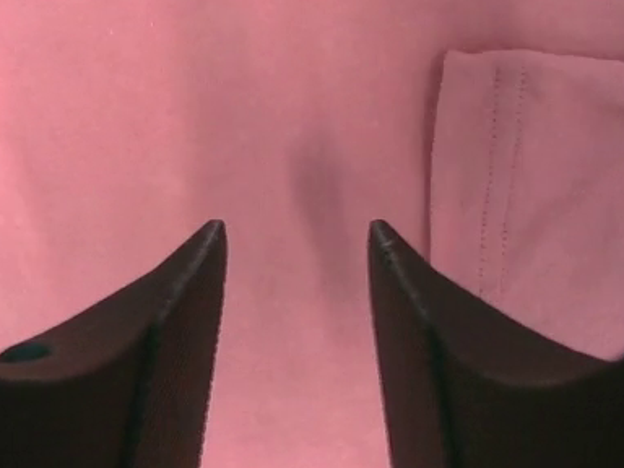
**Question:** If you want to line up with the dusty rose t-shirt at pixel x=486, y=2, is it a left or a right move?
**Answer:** Right

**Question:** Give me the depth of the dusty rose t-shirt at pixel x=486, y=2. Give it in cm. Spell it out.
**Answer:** Sixteen centimetres

